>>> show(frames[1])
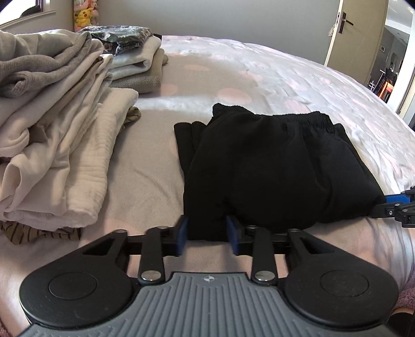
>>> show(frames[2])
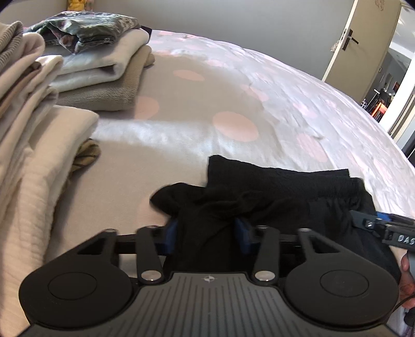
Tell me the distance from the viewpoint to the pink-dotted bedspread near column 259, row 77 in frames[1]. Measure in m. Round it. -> 0.48
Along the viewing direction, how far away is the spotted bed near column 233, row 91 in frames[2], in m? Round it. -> 0.37
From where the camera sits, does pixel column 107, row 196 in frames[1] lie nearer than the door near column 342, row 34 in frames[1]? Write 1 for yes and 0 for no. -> 1
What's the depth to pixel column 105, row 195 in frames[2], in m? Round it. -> 0.16
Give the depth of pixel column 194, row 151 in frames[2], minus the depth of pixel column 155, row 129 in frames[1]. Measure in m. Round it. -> -0.05
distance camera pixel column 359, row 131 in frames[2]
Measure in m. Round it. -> 0.49
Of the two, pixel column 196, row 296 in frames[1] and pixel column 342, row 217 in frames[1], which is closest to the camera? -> pixel column 196, row 296 in frames[1]
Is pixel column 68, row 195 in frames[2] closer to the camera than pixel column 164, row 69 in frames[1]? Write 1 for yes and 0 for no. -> 1
